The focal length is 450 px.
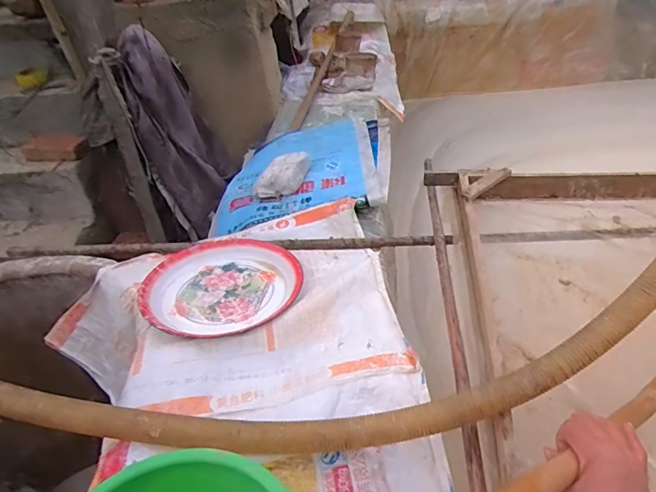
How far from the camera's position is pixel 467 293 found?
1007 millimetres

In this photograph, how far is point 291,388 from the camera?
912mm

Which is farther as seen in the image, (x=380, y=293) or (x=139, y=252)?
(x=139, y=252)

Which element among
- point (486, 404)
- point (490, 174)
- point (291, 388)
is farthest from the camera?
point (490, 174)

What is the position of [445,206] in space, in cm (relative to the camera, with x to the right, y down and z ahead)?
(34.7, -11.7, 129.8)

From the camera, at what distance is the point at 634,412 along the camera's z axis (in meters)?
0.514

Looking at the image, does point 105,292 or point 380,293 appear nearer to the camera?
point 380,293

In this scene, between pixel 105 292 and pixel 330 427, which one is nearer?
pixel 330 427

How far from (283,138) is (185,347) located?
988mm

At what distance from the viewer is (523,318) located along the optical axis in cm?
100.9

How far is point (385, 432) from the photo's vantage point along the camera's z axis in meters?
0.738

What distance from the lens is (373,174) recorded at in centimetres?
146.7

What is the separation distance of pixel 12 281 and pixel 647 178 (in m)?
1.838

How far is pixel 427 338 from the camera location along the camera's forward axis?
1.591 m

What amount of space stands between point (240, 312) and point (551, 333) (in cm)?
71.5

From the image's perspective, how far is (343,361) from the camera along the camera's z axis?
3.112 ft

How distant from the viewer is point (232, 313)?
1076mm

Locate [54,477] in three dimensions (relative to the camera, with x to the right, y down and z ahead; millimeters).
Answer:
(-897, 766, 1580)

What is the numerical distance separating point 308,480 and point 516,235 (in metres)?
0.787

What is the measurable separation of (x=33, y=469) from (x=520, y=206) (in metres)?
1.728

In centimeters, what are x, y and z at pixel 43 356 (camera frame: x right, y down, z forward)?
(-80.6, 31.4, 136.9)

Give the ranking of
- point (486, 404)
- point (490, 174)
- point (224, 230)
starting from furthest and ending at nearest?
point (224, 230)
point (490, 174)
point (486, 404)

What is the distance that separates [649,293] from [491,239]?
1.657ft
